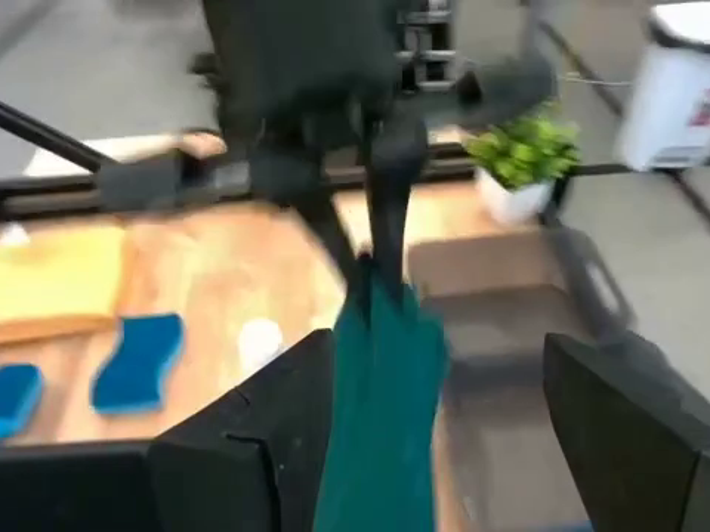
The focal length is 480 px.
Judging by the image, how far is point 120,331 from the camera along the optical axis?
0.54 meters

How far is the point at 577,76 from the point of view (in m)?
2.54

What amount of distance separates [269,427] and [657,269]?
188.7 cm

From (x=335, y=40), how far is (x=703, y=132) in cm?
222.1

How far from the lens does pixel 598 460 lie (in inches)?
3.10

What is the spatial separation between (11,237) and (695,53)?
1.98 m

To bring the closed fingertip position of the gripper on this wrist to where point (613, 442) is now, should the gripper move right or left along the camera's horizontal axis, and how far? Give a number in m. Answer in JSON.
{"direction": "right", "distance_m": 0.022}

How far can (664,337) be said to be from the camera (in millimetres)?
1414

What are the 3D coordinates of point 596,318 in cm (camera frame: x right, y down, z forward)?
(23.9, 5.2, 45.1)

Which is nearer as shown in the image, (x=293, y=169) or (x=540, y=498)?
(x=293, y=169)

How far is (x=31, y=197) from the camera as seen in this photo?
2.251 feet

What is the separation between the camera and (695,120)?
1.75 meters

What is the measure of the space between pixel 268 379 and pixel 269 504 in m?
0.02

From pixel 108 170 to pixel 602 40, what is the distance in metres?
3.35

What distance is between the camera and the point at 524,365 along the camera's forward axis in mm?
403

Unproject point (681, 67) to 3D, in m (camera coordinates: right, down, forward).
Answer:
(1.160, -0.709, 1.592)

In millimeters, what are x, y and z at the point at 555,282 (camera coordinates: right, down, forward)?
(231, 20, 532)

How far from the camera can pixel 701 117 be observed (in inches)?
68.29

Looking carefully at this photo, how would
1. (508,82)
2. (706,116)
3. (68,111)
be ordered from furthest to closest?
(68,111) → (706,116) → (508,82)

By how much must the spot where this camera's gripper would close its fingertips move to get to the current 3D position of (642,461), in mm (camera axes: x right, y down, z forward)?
(22, 10, -41)

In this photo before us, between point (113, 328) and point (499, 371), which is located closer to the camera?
point (499, 371)

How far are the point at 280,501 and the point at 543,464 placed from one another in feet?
1.31

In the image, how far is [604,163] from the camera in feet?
6.64

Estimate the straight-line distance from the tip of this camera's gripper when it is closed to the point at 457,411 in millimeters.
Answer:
362

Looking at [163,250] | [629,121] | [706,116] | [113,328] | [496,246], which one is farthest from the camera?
[629,121]

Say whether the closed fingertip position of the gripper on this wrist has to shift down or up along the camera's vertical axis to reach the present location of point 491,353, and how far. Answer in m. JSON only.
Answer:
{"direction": "down", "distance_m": 0.056}

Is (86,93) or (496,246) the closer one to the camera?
(496,246)
